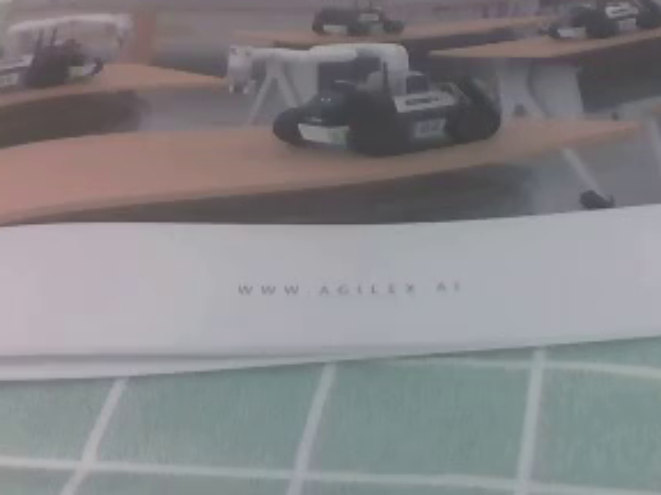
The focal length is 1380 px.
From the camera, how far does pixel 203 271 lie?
0.339 meters

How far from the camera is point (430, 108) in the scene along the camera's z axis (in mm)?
387

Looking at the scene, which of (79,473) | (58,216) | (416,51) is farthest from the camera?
(416,51)

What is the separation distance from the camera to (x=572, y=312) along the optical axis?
319 mm

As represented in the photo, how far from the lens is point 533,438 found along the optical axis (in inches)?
11.54

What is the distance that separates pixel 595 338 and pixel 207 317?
9.1cm

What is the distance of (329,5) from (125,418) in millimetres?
174

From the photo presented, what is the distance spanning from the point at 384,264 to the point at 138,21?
138 millimetres

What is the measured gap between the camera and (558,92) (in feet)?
1.272

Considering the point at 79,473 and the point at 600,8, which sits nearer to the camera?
the point at 79,473

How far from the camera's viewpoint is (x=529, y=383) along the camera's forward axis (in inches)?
12.05

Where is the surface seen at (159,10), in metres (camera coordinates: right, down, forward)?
(-0.052, -0.073, 0.437)

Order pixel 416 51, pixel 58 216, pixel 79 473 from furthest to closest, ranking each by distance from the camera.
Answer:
pixel 416 51, pixel 58 216, pixel 79 473

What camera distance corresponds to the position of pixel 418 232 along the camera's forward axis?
1.133 ft

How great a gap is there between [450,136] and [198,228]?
75mm

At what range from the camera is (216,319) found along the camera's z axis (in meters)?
0.326

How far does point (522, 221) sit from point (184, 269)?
0.277 ft

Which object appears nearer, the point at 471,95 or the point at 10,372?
the point at 10,372

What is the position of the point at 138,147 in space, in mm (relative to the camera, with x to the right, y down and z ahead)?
(-51, -27, 379)

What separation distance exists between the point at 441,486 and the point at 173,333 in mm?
77

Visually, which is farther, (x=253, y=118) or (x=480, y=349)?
(x=253, y=118)

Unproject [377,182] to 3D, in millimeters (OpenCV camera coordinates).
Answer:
(12, -17, 362)

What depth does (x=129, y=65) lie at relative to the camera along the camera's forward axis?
0.412m
